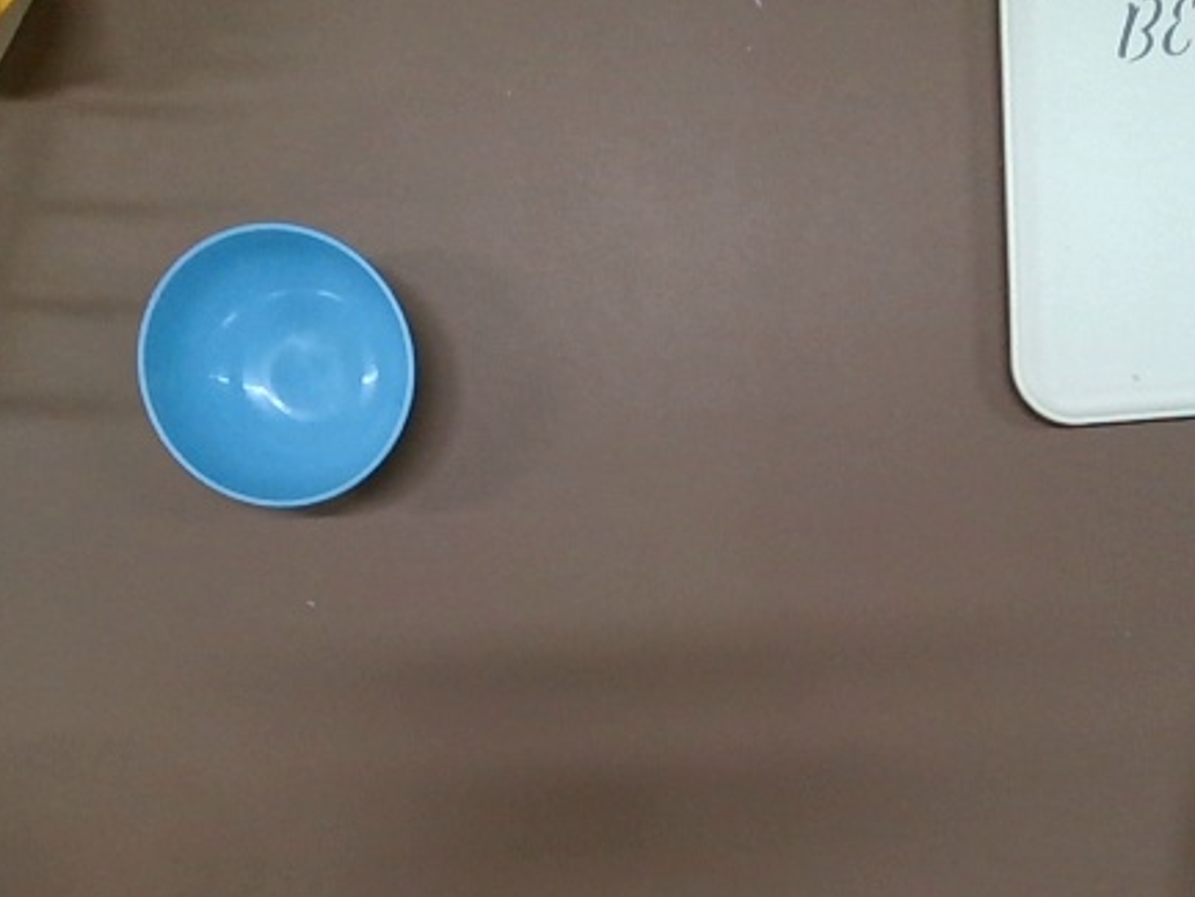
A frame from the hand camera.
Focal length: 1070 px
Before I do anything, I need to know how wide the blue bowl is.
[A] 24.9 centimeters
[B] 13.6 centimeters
[B] 13.6 centimeters
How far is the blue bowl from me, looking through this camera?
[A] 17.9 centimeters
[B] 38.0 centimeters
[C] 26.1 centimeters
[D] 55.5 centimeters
[D] 55.5 centimeters
